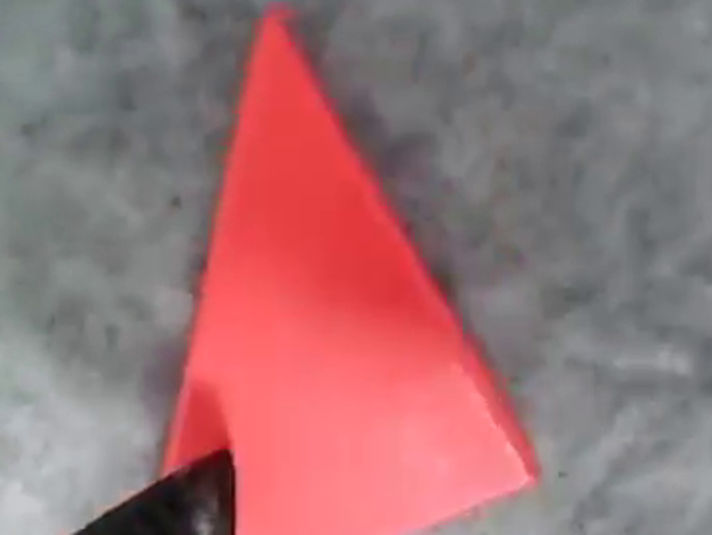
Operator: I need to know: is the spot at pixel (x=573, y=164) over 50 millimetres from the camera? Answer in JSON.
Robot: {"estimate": true}
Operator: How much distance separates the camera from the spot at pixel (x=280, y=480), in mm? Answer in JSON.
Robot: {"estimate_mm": 118}
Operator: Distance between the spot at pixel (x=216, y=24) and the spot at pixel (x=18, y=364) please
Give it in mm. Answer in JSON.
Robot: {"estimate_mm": 52}
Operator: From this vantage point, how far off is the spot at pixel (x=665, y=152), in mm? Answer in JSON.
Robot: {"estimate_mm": 109}
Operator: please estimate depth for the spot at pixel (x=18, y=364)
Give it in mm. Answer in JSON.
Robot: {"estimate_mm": 116}
